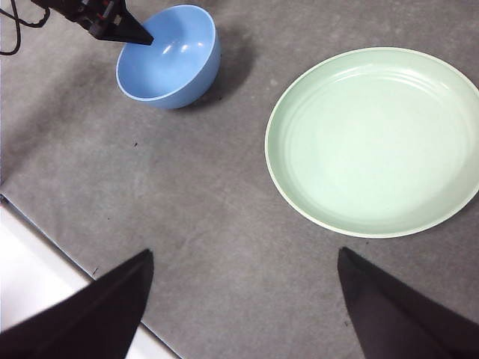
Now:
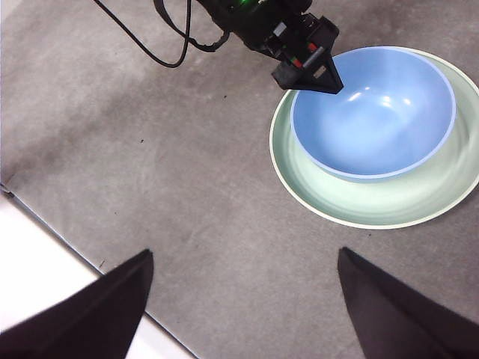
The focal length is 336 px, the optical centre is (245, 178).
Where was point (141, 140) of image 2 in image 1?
[135, 144]
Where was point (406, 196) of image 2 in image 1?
[404, 203]
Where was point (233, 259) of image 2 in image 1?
[228, 267]
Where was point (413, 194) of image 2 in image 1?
[412, 201]
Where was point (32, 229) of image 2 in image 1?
[26, 235]
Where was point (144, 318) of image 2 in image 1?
[139, 325]
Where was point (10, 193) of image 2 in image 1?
[5, 199]
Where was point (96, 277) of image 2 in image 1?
[89, 284]
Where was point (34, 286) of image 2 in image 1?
[27, 293]
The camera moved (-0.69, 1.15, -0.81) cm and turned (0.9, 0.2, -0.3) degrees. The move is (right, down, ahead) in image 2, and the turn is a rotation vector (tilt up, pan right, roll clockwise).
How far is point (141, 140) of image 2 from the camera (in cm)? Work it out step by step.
Match in image 1: (135, 144)
Lens distortion: small
With the camera's turn undone = (135, 144) rotated by (-0.9, -0.2, 0.3) degrees = (134, 149)
Disparity in y = 149 - 140 = 9 px, too small to triangulate
Depth ~ 43.5 cm
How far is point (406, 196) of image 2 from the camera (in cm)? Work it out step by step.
Match in image 1: (404, 203)
Lens distortion: small
With the camera's turn undone = (404, 203) rotated by (-0.9, -0.2, 0.3) degrees = (403, 209)
Disparity in y = 209 - 196 = 13 px
Pixels from centre = 209 - 178 = 31 px
Depth = (focal length * move down - pixels from centre * move ahead) / disparity = (336 * 1.15 - 31 * (-0.81)) / 13 = (386.4 - (-25.11)) / 13 = 411.51 / 13 = 31.7 cm
